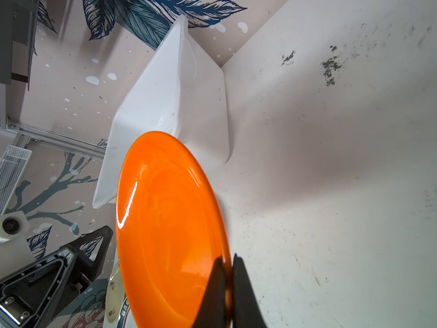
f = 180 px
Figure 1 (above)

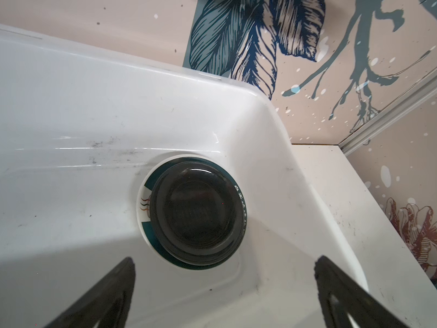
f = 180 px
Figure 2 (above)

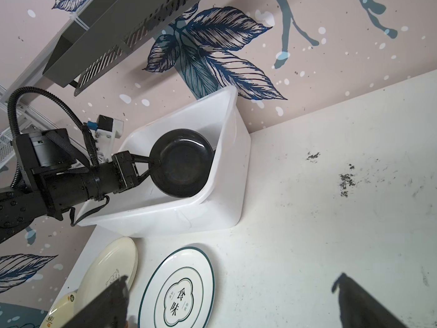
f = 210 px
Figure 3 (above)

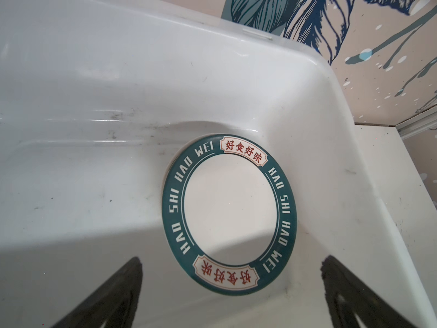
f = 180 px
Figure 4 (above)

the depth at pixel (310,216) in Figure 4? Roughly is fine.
Around 25 cm.
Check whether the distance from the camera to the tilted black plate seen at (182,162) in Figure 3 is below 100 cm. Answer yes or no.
Yes
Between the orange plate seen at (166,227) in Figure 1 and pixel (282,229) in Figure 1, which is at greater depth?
It's pixel (282,229) in Figure 1.
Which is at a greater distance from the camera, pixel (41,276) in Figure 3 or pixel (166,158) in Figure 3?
Pixel (41,276) in Figure 3 sits farther back.
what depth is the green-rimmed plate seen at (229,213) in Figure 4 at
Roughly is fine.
That's 22 cm.
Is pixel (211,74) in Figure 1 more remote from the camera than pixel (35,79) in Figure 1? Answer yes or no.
No
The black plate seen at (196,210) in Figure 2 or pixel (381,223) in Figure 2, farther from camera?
Pixel (381,223) in Figure 2 is the farther one.
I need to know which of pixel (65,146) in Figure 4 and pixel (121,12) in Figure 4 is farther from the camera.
Farther: pixel (65,146) in Figure 4
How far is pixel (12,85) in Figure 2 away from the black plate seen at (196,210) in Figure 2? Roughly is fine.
They're about 25 cm apart.
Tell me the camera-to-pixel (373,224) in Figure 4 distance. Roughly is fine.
Close to 17 cm.
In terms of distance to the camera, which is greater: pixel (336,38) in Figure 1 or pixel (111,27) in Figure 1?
It would be pixel (111,27) in Figure 1.
